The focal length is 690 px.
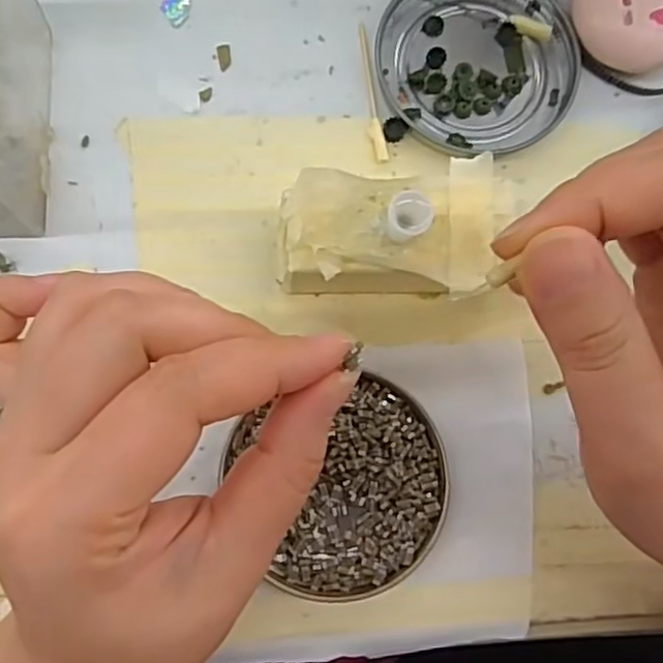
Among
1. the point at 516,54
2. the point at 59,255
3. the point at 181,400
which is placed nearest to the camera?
the point at 181,400

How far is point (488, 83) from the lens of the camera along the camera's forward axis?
0.915 feet

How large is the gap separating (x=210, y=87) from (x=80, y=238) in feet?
0.258

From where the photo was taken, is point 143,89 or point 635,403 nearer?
point 635,403

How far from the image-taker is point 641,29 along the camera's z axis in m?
0.266

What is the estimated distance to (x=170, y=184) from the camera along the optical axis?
26.3 cm

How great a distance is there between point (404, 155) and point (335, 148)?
0.090 feet

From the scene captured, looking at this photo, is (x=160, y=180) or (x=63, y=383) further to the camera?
(x=160, y=180)

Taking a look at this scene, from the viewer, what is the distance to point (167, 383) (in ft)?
0.474

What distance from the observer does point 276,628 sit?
0.785 feet

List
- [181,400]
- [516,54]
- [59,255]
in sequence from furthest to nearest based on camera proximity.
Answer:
1. [516,54]
2. [59,255]
3. [181,400]

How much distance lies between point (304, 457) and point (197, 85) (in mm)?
172

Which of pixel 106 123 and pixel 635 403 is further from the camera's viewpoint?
pixel 106 123

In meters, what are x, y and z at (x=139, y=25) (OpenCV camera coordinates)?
(-0.077, -0.123, 0.274)

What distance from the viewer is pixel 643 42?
0.269m

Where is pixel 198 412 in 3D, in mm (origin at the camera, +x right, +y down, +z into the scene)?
(-28, 17, 145)

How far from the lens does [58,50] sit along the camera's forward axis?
10.51 inches

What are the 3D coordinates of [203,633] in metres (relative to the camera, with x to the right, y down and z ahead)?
(-0.032, 0.076, 0.171)

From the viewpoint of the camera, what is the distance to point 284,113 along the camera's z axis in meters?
0.273

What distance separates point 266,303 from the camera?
10.20 inches

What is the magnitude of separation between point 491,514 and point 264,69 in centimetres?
19.2

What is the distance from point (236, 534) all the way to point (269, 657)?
3.83 inches

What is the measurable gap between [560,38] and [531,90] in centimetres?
2.5
